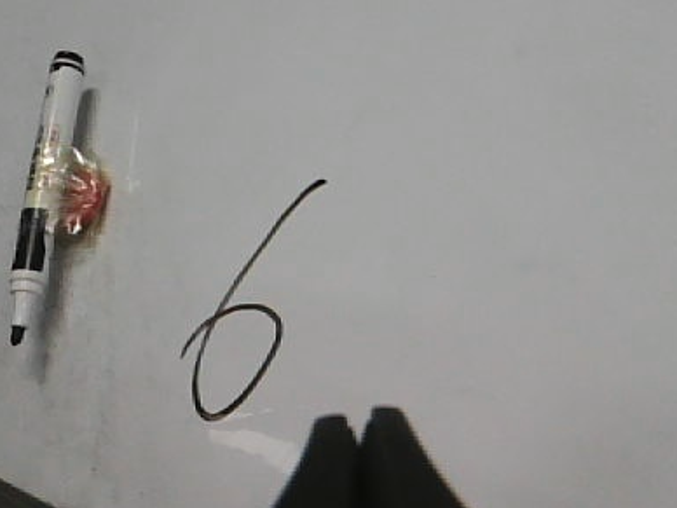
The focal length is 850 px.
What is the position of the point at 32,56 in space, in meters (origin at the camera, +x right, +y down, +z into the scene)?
(-0.168, -0.108, 0.474)

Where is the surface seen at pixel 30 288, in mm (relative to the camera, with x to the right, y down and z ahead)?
(-129, 15, 364)

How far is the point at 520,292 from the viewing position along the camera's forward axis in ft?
0.876

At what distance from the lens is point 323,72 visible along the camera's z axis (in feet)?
1.130

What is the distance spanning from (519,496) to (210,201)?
0.176m

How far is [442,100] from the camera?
30.8 cm

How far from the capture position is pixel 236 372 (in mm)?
318

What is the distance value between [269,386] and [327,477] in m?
0.216

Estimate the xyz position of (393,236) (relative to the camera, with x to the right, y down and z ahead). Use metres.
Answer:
(0.019, -0.006, 0.300)

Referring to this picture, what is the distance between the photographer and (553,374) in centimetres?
25.3

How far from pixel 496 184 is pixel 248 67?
13.9 centimetres

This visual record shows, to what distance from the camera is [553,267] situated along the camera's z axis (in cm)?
26.3

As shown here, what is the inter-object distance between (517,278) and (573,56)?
0.259 ft

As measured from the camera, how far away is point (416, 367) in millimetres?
278

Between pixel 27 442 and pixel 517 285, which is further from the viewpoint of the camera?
pixel 27 442

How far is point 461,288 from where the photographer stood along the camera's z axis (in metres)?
0.278

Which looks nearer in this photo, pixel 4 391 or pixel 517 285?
pixel 517 285

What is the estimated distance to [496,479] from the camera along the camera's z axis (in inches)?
9.93

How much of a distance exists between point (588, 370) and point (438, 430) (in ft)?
0.165

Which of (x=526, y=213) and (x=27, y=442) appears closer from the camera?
(x=526, y=213)

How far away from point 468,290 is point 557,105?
0.068 m
